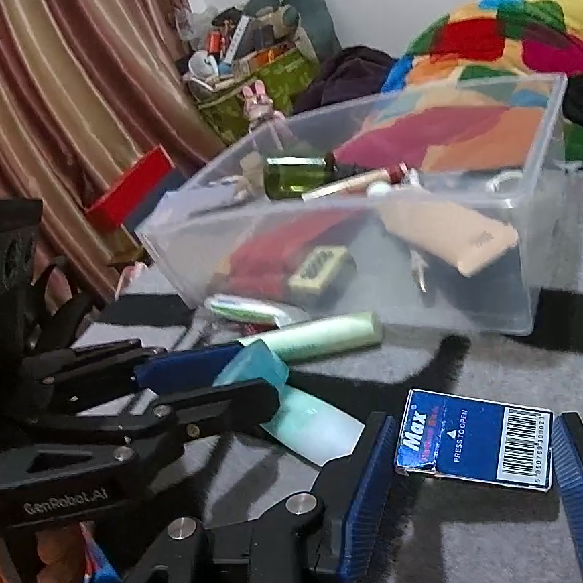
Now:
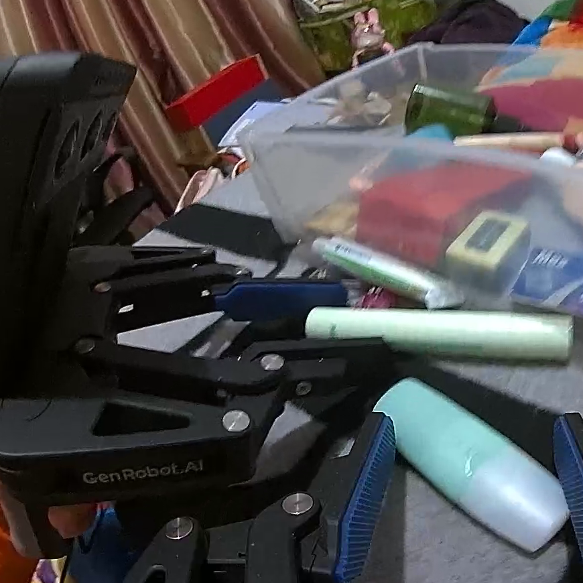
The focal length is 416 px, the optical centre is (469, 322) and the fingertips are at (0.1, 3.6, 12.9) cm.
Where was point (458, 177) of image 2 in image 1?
[298, 226]
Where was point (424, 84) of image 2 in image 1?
[278, 156]
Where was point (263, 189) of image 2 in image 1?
[166, 272]
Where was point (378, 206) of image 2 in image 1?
[243, 263]
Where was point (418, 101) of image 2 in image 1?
[274, 171]
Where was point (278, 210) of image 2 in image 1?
[180, 285]
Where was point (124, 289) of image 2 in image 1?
[64, 380]
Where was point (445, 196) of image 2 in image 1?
[290, 243]
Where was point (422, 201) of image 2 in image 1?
[274, 252]
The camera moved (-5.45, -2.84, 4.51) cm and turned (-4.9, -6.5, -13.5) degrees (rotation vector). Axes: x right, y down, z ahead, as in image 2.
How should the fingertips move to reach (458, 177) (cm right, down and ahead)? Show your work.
Match in image 1: (298, 226)
Lens distortion: too large to triangulate
Estimated depth ≈ 12.8 cm
Right of the camera ≈ -0.3 cm
Down from the camera ≈ -4.7 cm
From the fingertips = (right, down, depth) − fingertips = (-0.3, -4.7, 12.8) − (0.1, 3.6, 12.9) = (-0.4, -8.3, -0.1) cm
If I closed now, would that point be between the fingertips? no
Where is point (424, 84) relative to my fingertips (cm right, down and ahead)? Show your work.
Match in image 1: (278, 156)
Lens distortion: too large to triangulate
Estimated depth ≈ 23.9 cm
Right of the camera ≈ -3.0 cm
Down from the camera ≈ -15.6 cm
From the fingertips = (right, down, depth) − fingertips = (-3.0, -15.6, 23.9) − (0.1, 3.6, 12.9) = (-3.1, -19.2, 11.0) cm
If I closed now, would that point be between the fingertips? no
